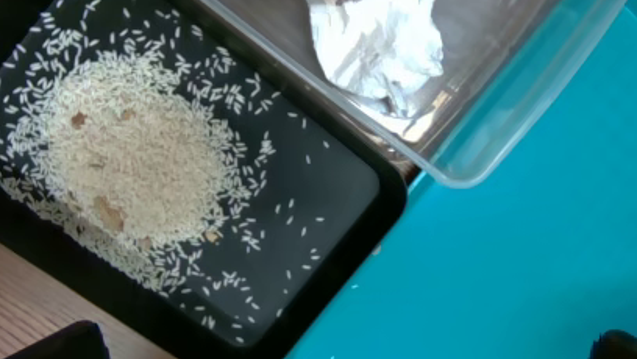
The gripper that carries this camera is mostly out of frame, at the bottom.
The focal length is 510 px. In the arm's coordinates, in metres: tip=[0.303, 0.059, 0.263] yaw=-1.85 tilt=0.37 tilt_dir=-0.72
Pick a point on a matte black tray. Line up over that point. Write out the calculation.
Matte black tray: at (344, 186)
Where the gripper would land: (288, 171)
Error right in the image ≈ 0.039 m
Error up in the image ≈ -0.011 m
Image right, in the arm's axes = (cos(yaw), sin(yaw)) = (cos(-1.85), sin(-1.85)) = (-0.276, -0.961)
Image up, in the arm's axes = (-sin(yaw), cos(yaw)) = (0.961, -0.276)
Move = error right × image right + error up × image up = 0.039 × (-0.276, -0.961) + (-0.011) × (0.961, -0.276) = (-0.021, -0.034) m
New position = tip + move = (0.303, 0.059) + (-0.021, -0.034) = (0.282, 0.025) m
Distance to move = √((-0.021)² + (-0.034)²) = 0.040 m
Lined up before moving (within 0.02 m)? 0.040 ≥ 0.02, so no
